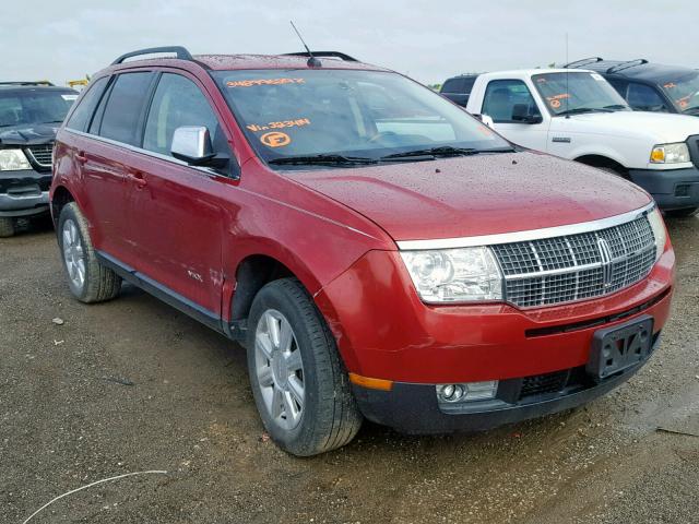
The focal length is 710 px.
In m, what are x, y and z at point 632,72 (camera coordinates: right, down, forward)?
(3.74, -2.50, 9.41)

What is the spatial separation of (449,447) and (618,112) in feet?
18.2

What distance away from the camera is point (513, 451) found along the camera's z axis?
3.19m

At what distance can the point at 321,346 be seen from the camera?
2842 mm

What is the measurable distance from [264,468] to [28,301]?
137 inches

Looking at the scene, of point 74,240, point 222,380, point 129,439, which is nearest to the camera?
point 129,439

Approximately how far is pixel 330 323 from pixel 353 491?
0.73 metres

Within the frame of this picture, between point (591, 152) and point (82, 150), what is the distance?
4.70m

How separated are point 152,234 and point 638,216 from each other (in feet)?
8.52

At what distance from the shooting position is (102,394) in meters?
3.94

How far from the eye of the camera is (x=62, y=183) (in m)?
5.46

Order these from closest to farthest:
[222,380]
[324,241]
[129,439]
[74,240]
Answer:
1. [324,241]
2. [129,439]
3. [222,380]
4. [74,240]

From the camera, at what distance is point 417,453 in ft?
10.5

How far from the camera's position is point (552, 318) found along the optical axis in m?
2.62

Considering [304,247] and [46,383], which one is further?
[46,383]

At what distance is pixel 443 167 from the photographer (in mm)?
3361

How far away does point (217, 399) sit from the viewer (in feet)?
12.6

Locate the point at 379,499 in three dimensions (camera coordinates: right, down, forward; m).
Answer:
(0.12, 0.96, 2.87)

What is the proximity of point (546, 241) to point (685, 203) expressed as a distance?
4702mm

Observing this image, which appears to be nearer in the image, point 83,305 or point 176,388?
point 176,388

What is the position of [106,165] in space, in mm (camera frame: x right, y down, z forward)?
(-1580, -628, 4633)

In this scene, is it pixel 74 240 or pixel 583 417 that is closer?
pixel 583 417

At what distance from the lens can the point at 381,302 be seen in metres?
2.57
